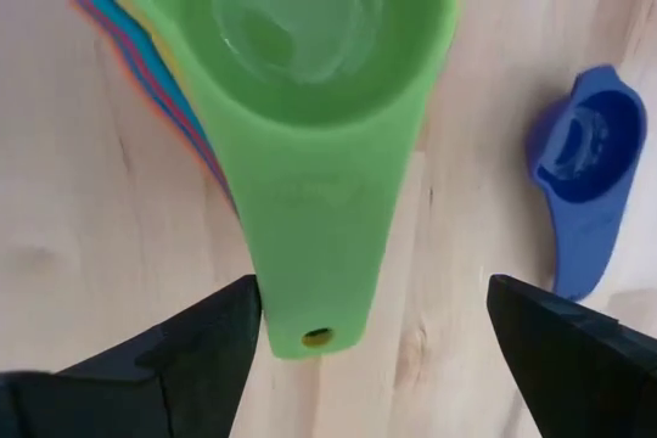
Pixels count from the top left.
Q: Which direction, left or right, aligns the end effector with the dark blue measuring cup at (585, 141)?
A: Right.
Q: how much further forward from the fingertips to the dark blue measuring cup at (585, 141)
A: About 3.6 in.
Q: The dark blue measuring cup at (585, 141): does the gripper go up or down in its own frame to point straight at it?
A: Up.
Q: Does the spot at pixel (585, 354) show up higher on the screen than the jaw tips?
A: No.
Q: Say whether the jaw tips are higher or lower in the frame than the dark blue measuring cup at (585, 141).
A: Lower.
